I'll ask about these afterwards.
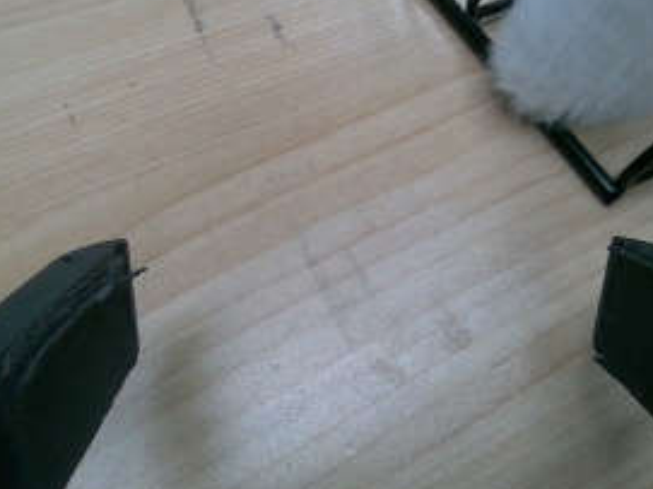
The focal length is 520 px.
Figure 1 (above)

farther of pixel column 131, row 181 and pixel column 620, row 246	pixel column 131, row 181
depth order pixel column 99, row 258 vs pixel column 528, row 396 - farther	pixel column 528, row 396
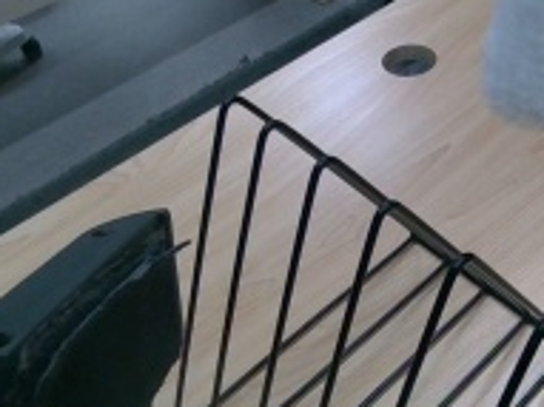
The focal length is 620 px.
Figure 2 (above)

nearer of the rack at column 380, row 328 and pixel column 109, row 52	the rack at column 380, row 328
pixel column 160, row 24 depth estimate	187.0 centimetres
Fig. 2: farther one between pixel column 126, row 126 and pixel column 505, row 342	pixel column 126, row 126
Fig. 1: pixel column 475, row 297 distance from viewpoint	12.0 centimetres
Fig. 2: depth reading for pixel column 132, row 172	51.7 centimetres
